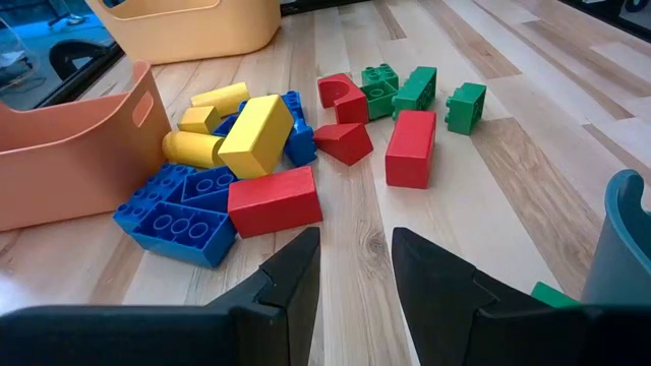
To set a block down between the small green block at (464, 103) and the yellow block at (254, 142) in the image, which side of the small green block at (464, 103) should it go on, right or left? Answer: left
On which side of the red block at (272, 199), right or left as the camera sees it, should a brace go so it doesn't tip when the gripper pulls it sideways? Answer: right
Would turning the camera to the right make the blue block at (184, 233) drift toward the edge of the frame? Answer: yes
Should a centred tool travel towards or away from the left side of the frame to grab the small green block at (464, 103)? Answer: away from
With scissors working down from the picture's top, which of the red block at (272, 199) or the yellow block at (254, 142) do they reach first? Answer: the yellow block
